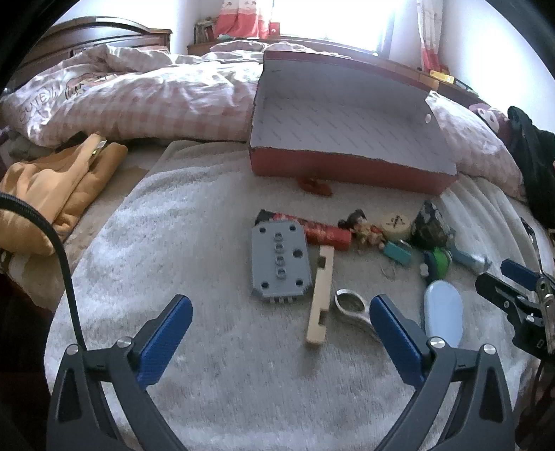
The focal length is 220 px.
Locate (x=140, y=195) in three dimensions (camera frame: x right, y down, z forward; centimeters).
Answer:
(-16.4, -3.7, 22.2)

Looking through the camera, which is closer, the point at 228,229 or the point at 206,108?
the point at 228,229

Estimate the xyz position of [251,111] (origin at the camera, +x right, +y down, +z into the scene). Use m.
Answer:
(-0.040, -0.173, 0.294)

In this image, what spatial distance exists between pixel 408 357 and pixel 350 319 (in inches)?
2.70

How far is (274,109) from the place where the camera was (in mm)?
304

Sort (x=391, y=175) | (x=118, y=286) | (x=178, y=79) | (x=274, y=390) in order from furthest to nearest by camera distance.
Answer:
(x=178, y=79)
(x=391, y=175)
(x=118, y=286)
(x=274, y=390)

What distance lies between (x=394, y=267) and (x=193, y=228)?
183 mm

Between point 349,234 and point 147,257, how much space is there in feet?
0.571

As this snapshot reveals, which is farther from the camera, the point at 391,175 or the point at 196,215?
the point at 391,175

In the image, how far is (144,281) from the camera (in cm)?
14.6

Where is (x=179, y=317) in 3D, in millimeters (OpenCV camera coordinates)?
(-48, 44, 90)

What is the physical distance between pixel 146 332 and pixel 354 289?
0.452 feet

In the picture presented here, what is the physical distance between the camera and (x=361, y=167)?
0.223 meters

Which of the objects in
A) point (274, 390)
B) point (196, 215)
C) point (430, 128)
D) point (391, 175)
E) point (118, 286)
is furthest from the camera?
point (430, 128)

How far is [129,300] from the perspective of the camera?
0.430 ft

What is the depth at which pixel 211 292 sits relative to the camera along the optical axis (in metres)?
0.144

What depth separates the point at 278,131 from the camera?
0.932ft

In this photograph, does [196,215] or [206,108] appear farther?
[206,108]

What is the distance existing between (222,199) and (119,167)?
0.237m

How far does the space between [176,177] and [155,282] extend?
0.146m

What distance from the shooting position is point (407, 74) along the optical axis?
167.1 centimetres

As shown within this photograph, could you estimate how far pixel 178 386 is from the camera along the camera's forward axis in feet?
0.310

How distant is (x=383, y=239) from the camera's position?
0.179 m
